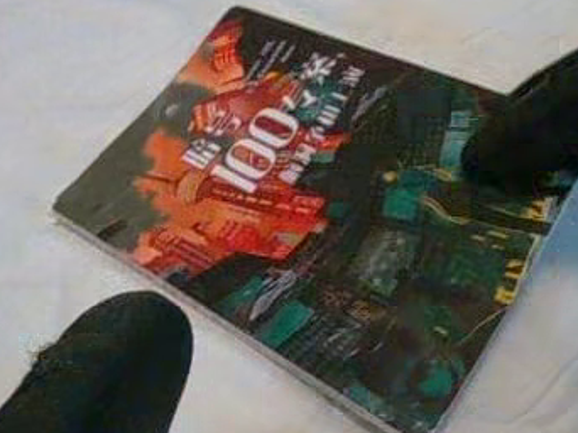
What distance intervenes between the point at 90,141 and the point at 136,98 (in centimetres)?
3.5

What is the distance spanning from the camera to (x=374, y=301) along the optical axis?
0.957 ft

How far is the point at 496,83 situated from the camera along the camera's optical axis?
0.372 metres

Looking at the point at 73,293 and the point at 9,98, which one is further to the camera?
the point at 9,98

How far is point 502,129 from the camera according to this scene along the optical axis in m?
0.298

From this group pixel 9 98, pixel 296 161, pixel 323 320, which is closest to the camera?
pixel 323 320

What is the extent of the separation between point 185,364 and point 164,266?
21.7cm

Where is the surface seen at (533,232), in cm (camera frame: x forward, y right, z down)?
(30.2, 10.9, 0.7)

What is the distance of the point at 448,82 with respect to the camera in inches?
14.17

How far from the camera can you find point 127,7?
1.447 ft

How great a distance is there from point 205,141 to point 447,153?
119 mm

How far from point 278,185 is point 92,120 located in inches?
4.52

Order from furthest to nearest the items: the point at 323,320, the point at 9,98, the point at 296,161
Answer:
the point at 9,98 > the point at 296,161 > the point at 323,320

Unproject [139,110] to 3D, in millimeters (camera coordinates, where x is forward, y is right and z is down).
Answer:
(382, -78, -55)

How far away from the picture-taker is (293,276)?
30.3 cm

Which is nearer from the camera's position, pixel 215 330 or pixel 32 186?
pixel 215 330

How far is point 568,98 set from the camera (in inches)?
10.38

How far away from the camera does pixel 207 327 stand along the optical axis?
11.64 inches

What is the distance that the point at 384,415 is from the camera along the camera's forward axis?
0.265 m

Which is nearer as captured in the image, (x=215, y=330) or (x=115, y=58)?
(x=215, y=330)

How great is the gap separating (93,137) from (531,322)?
0.237m

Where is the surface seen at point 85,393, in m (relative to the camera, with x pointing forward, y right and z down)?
(0.073, -0.021, 0.018)

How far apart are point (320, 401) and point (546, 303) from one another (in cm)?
11.2
